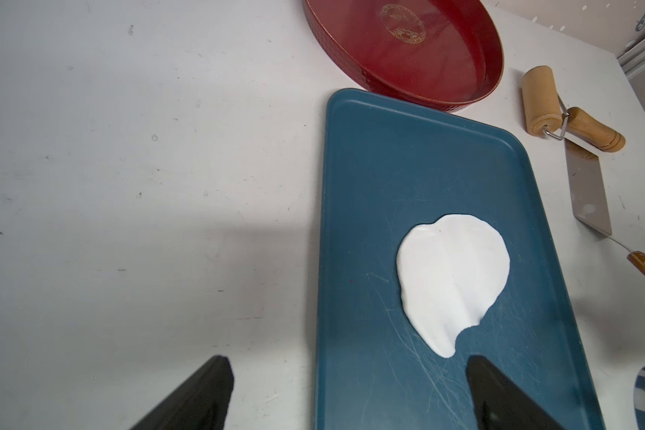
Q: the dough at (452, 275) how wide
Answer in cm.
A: About 10.1 cm.
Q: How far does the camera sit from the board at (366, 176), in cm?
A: About 25.0 cm.
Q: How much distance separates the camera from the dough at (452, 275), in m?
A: About 0.238 m.
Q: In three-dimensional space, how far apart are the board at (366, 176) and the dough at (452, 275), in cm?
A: About 11.9 cm.
